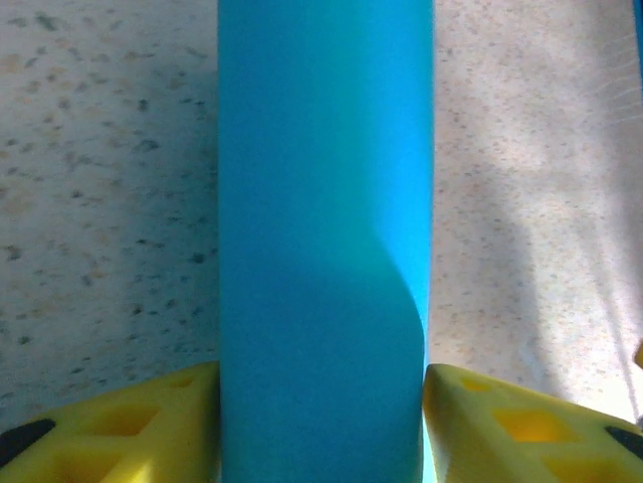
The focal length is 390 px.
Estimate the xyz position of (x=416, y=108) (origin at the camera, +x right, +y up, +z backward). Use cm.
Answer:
(1.8, 2.5, -7.4)

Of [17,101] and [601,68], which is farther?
[601,68]

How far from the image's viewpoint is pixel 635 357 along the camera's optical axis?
8.15 inches

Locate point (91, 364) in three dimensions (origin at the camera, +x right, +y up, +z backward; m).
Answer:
(-0.061, -0.033, -0.102)

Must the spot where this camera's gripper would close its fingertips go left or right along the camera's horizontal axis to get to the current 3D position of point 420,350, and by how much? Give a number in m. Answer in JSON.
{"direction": "right", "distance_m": 0.019}

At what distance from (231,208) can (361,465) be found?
0.176ft

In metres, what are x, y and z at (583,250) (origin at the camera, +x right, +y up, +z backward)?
(0.210, -0.007, -0.310)

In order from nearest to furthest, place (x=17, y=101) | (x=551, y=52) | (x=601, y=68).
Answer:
(x=17, y=101), (x=551, y=52), (x=601, y=68)

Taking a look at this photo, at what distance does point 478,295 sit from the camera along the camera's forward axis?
0.214 meters

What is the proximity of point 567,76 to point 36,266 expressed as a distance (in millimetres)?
380

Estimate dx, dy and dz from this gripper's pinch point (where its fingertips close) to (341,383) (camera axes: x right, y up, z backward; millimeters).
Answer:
(2, 9, 23)

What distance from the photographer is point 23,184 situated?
96mm

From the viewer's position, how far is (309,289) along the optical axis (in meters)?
0.068

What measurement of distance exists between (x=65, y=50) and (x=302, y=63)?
0.257 ft

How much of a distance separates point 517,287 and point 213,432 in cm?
21.5

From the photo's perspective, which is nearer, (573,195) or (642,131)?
(573,195)

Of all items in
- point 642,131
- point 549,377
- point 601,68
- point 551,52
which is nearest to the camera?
point 549,377

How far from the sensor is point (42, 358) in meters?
0.096

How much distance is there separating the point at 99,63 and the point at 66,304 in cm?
6.7

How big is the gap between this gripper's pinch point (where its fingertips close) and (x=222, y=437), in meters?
0.026

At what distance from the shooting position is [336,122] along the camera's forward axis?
67 millimetres

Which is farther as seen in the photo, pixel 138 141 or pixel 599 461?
pixel 138 141

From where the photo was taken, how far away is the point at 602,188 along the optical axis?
1.143 ft

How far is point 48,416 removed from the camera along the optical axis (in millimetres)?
67

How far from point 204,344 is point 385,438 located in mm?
67

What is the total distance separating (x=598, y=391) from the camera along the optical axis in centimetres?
30.7

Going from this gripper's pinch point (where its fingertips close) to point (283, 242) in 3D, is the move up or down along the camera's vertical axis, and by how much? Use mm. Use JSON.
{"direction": "up", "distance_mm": 34}
